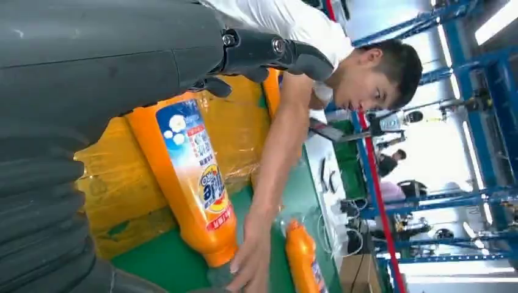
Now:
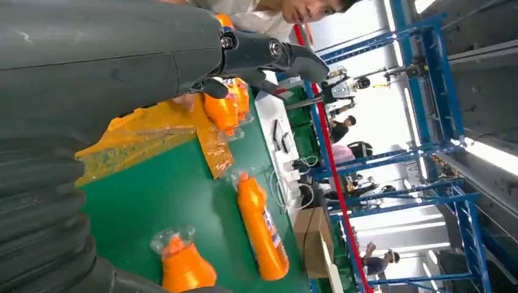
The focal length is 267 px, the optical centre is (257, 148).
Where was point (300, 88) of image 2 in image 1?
[347, 122]
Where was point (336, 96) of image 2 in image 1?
[384, 129]
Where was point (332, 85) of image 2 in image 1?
[381, 117]
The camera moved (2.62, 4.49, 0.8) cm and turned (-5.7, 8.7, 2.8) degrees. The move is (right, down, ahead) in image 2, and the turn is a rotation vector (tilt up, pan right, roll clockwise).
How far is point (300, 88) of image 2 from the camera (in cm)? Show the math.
Match in image 1: (347, 122)
Lens distortion: small
Without the rotation = (347, 122) rotated by (5.7, -8.7, -2.8) degrees = (303, 93)
Disparity in y = 93 - 88 = 5 px, too small to triangulate
Depth ≈ 241.5 cm
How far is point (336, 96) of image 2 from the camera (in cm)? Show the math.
Match in image 1: (384, 129)
Lens distortion: small
Without the rotation = (384, 129) rotated by (5.7, -8.7, -2.8) degrees = (337, 99)
Disparity in y = 99 - 96 = 3 px, too small to triangulate
Depth ≈ 325.3 cm
